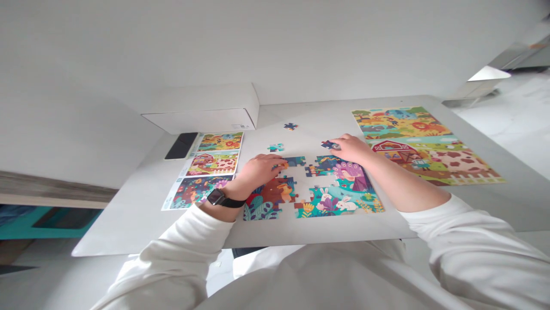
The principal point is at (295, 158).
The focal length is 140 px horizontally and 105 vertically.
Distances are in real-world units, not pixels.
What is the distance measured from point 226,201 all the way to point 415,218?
1.345ft

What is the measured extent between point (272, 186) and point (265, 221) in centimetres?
11.4

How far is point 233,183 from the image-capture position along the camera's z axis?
317mm

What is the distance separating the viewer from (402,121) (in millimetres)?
548

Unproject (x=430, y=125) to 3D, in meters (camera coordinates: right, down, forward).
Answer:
(0.526, -0.172, 0.525)

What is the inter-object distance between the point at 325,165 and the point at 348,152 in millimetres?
89

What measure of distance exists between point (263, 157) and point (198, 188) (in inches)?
9.16

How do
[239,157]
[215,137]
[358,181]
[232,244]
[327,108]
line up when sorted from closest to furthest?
1. [232,244]
2. [358,181]
3. [239,157]
4. [215,137]
5. [327,108]

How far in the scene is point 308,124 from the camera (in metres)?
0.56

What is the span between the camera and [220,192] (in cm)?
29.3

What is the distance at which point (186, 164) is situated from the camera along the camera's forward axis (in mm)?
463

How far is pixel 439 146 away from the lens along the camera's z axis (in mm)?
466

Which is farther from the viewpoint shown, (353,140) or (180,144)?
(180,144)

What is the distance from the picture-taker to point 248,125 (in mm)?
527

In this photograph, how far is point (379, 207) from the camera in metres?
0.34

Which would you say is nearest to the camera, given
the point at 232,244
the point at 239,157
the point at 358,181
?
the point at 232,244

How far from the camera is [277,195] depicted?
0.38m

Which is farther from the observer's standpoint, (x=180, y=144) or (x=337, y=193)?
(x=180, y=144)

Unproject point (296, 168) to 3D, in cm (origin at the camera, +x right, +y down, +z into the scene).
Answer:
(0.3, 4.0, 42.9)

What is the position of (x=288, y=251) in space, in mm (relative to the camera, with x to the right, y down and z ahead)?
(-19, 348, 386)

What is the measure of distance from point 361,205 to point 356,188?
56 mm

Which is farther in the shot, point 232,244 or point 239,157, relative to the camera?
point 239,157

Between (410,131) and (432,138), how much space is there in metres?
0.07
